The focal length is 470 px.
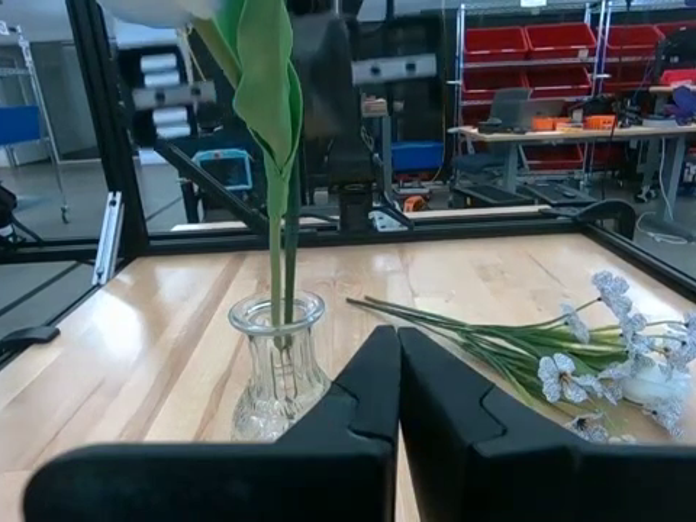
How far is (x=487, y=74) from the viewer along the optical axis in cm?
353.0

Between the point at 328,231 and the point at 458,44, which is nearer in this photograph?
the point at 328,231

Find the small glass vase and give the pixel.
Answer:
(279, 361)

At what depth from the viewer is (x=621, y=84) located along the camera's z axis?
3551 mm

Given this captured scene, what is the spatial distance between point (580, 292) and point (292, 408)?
424 mm

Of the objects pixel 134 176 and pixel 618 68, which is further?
pixel 618 68

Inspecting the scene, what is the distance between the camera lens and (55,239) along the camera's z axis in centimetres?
79.8

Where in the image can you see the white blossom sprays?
(627, 355)

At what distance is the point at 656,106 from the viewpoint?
11.297ft

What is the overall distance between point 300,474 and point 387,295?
21.33 inches

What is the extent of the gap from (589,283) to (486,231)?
211 millimetres

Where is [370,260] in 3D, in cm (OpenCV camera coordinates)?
(3.3, -0.1, 69.1)

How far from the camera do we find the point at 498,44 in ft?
11.432

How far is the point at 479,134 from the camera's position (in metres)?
3.019

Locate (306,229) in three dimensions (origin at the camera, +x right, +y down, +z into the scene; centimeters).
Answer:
(-6.8, -5.1, 77.3)

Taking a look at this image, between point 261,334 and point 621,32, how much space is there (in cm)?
424.2

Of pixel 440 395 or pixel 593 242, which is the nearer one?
pixel 440 395

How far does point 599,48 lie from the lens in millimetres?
3471

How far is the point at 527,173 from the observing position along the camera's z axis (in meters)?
3.445
